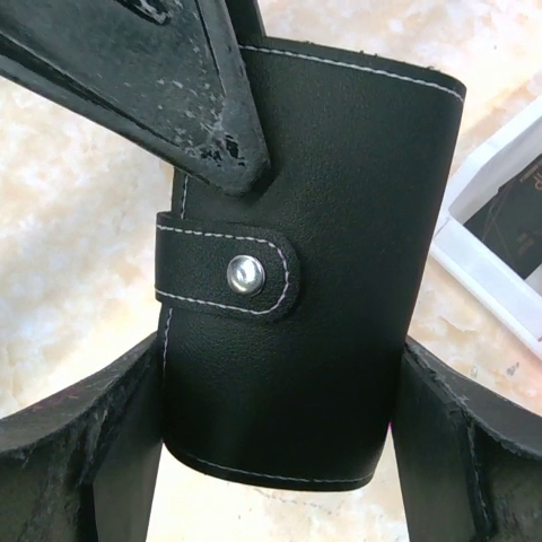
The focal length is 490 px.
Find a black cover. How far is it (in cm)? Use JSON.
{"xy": [279, 386], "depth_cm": 11.2}
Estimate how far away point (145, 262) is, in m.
0.367
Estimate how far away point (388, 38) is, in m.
0.416
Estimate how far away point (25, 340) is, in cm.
35.5
